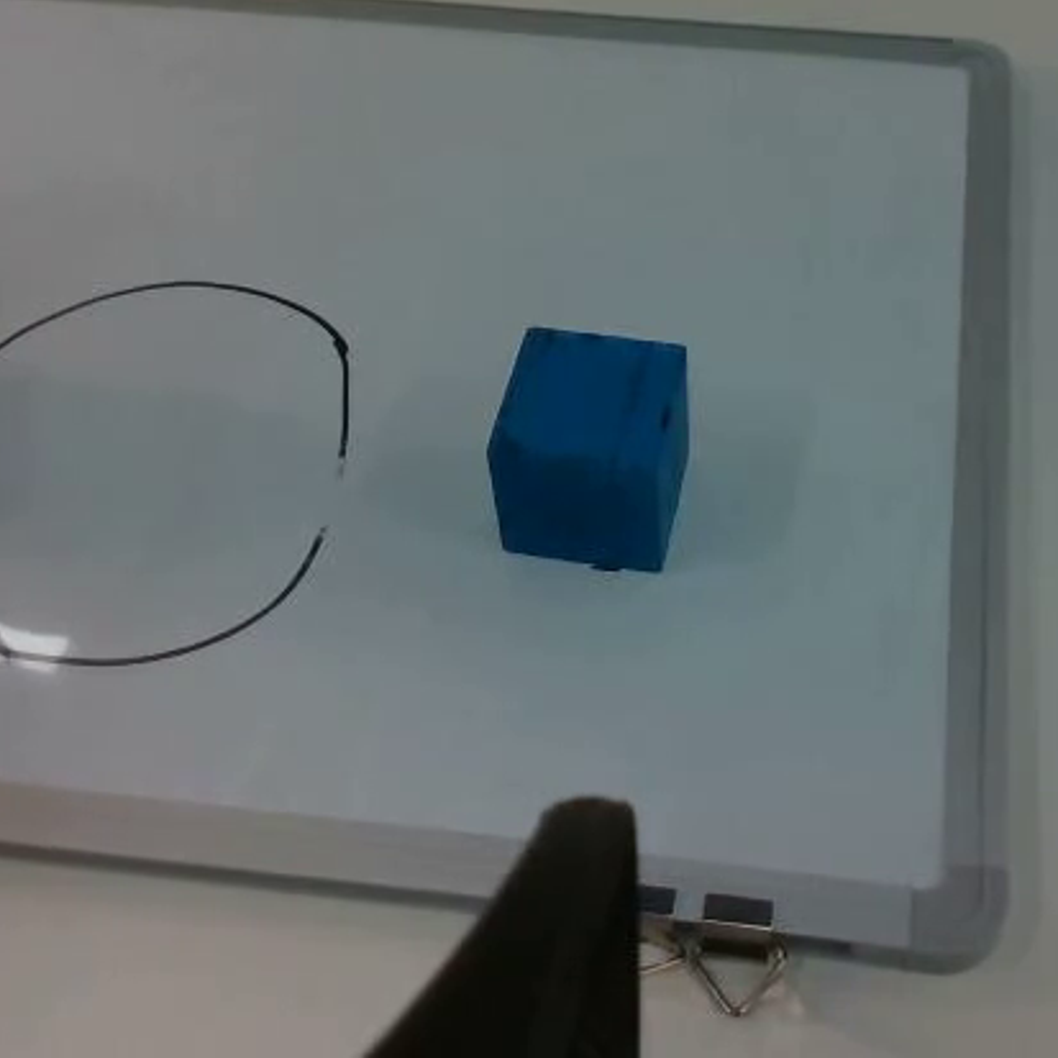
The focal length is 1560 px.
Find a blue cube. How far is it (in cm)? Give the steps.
Position in the image: (590, 436)
Edge pixels: (574, 560), (603, 336)
Size in pixels = √((603 − 574)² + (560 − 336)²) = 226 px
Actual size ≈ 6.7 cm
Depth = focal length × actual size / size in pixels = 1560 × 6.7 / 226 = 46.2 cm
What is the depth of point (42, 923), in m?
0.40
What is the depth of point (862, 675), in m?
0.44
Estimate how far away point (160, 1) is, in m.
0.66
